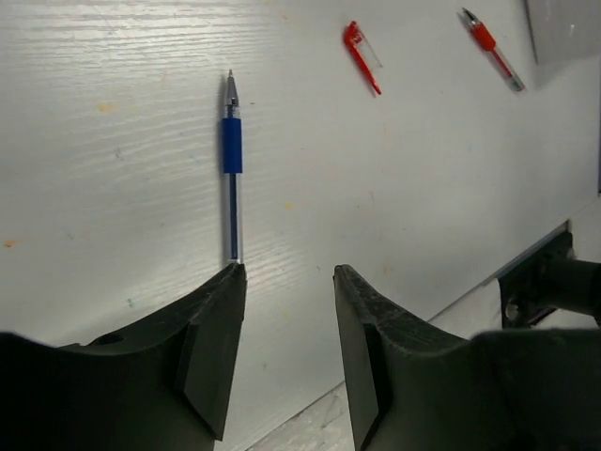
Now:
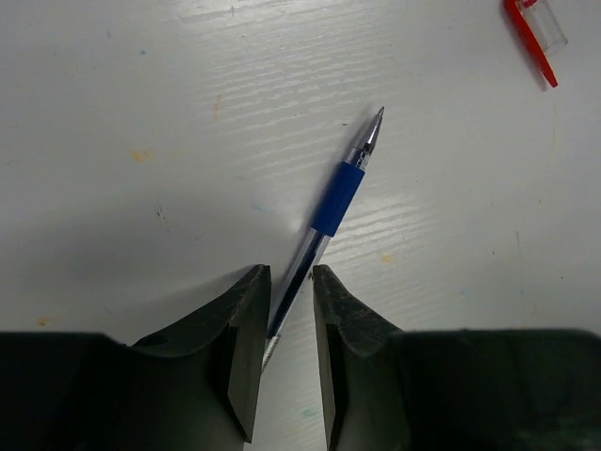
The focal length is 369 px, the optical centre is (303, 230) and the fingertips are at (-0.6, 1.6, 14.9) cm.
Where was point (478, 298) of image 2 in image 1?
[353, 241]
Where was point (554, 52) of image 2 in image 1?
[376, 72]
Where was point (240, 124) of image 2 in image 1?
[180, 94]
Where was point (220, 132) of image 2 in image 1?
[165, 97]
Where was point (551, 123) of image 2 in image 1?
[382, 118]
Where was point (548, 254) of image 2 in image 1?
[393, 210]
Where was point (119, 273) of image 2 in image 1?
[83, 204]
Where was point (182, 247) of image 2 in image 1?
[135, 184]
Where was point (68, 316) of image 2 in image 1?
[34, 240]
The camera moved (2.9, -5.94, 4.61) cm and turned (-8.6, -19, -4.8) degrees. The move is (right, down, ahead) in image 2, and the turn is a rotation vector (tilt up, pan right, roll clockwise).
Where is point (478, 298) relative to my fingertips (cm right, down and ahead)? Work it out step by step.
Match in image 1: (353, 241)
Lens distortion: small
Corrected for the turn = (353, 241) rotated by (8.6, 19, 4.8) degrees = (491, 193)
Shift in y = 193 - 298 = -105 px
Pixels from centre = 193 - 230 = -37 px
Depth = (focal length * move down - pixels from centre * move ahead) / shift = (369 * (-5.94) - (-37) * 4.61) / (-105) = (-2191.86 - (-170.57)) / (-105) = -2021.29 / (-105) = 19.3 cm
Right of the camera = (x - centre x) * depth / focal length = (478 - 303) * 19.3 / 369 = 9.2 cm
Down from the camera = (y - centre y) * depth / focal length = (298 - 230) * 19.3 / 369 = 3.6 cm
From the fingertips = (right, down, depth) - fingertips = (9.2, 3.6, 19.3) - (-0.6, 1.6, 14.9) = (9.8, 2.0, 4.4) cm
Between the fingers? no
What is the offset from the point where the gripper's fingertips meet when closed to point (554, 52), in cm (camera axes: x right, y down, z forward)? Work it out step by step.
Match in image 1: (376, 72)
Lens distortion: small
Corrected for the turn = (376, 72) rotated by (8.6, 19, 4.8) degrees = (552, -15)
Shift in y = -15 - 52 = -67 px
Pixels from centre = -15 - 230 = -245 px
Depth = (focal length * move down - pixels from centre * move ahead) / shift = (369 * (-5.94) - (-245) * 4.61) / (-67) = (-2191.86 - (-1129.45)) / (-67) = -1062.41 / (-67) = 15.9 cm
Right of the camera ≈ 11.0 cm
Down from the camera ≈ -7.8 cm
From the fingertips = (right, down, depth) - fingertips = (11.0, -7.8, 15.9) - (-0.6, 1.6, 14.9) = (11.6, -9.4, 1.0) cm
Between the fingers? no
